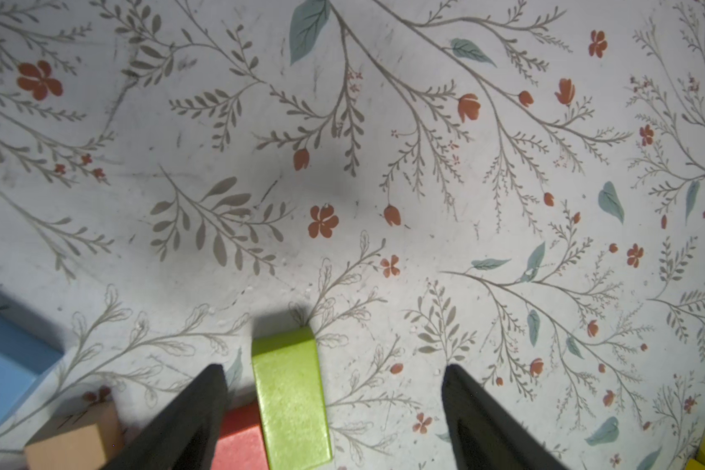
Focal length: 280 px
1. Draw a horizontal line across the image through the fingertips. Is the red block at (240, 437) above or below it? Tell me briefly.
In the image, the red block at (240, 437) is below the fingertips.
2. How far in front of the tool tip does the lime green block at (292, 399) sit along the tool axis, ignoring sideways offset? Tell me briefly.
Roughly 0.8 in ahead of the tips.
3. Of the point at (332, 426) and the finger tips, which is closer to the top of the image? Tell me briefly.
The finger tips are closer to the top edge than the point at (332, 426).
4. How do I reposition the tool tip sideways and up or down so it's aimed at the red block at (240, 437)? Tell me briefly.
About 1.6 in to the left and 2.0 in down.
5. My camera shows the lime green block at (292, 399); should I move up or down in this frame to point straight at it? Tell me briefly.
Down.
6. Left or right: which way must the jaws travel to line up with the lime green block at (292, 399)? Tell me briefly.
Left, I think.
